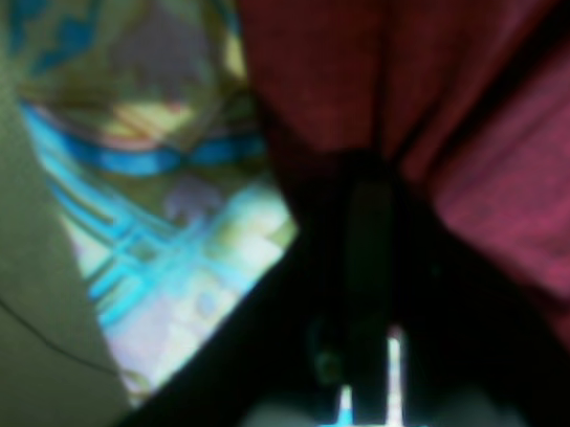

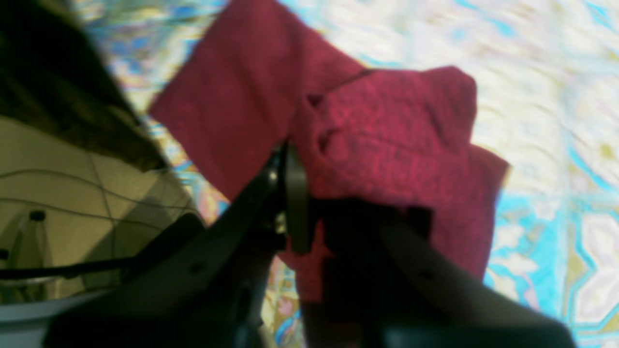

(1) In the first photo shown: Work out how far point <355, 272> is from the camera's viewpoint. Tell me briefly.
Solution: Close to 9.2 centimeters.
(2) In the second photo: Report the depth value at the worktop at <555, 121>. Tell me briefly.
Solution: 17.8 centimeters, roughly.
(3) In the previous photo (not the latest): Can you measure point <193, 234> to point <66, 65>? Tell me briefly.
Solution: Roughly 3.7 centimeters.
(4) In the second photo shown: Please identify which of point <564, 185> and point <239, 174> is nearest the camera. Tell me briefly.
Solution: Point <564, 185>, I think.
